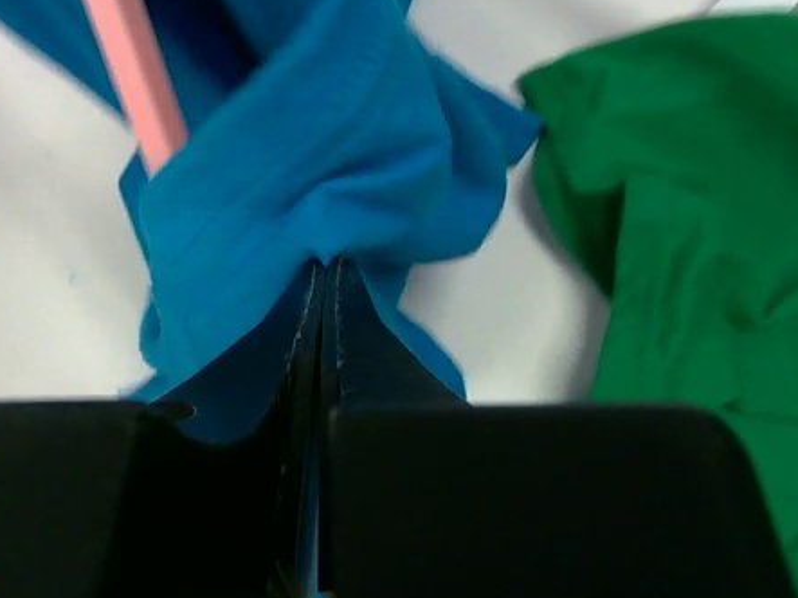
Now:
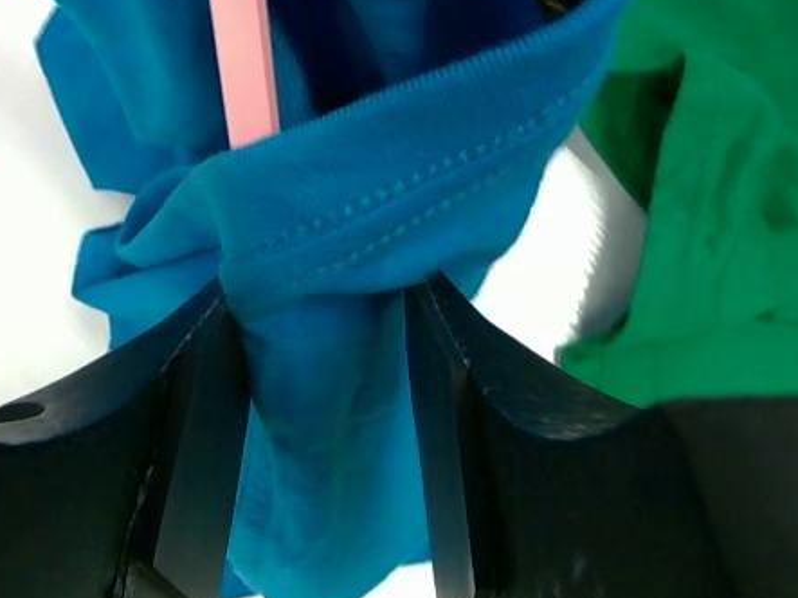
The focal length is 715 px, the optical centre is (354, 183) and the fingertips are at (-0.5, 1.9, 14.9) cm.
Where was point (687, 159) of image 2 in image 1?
[637, 268]
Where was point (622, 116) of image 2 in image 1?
[599, 233]
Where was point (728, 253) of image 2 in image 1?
[680, 351]
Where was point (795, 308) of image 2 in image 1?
[761, 401]
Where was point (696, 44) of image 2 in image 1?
[658, 168]
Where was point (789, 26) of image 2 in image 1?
[746, 146]
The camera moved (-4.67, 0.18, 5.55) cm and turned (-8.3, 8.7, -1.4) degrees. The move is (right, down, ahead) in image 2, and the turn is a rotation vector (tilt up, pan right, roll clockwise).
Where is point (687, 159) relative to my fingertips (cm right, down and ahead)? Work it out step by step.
In image 1: (637, 268)
Lens distortion: small
With the camera's turn undone = (637, 268) rotated by (8.3, -8.7, 1.4) degrees = (515, 168)
Disparity in x = 515 - 687 = -172 px
Pixels from centre = 515 - 354 = 161 px
Depth = (focal length × move right - pixels from centre × move ahead) / disparity = (715 × (-4.67) - 161 × 5.55) / (-172) = (-3339.05 - 893.55) / (-172) = -4232.6 / (-172) = 24.6 cm
Right of the camera = (x - centre x) × depth / focal length = (687 - 354) × 24.6 / 715 = 11.5 cm
Down from the camera = (y - centre y) × depth / focal length = (159 - 183) × 24.6 / 715 = -0.8 cm
Offset = (right, down, depth) - fingertips = (11.5, -0.8, 24.6) - (-0.5, 1.9, 14.9) = (12.0, -2.7, 9.7) cm
Between the fingers? no
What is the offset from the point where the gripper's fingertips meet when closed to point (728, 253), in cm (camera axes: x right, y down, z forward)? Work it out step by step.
In image 1: (680, 351)
Lens distortion: small
With the camera's turn undone = (680, 351) rotated by (8.3, -8.7, 1.4) degrees = (548, 244)
Disparity in x = 548 - 728 = -180 px
Pixels from centre = 548 - 354 = 194 px
Depth = (focal length × move right - pixels from centre × move ahead) / disparity = (715 × (-4.67) - 194 × 5.55) / (-180) = (-3339.05 - 1076.7) / (-180) = -4415.75 / (-180) = 24.5 cm
Right of the camera = (x - centre x) × depth / focal length = (728 - 354) × 24.5 / 715 = 12.8 cm
Down from the camera = (y - centre y) × depth / focal length = (253 - 183) × 24.5 / 715 = 2.4 cm
Offset = (right, down, depth) - fingertips = (12.8, 2.4, 24.5) - (-0.5, 1.9, 14.9) = (13.3, 0.5, 9.6) cm
Between the fingers? no
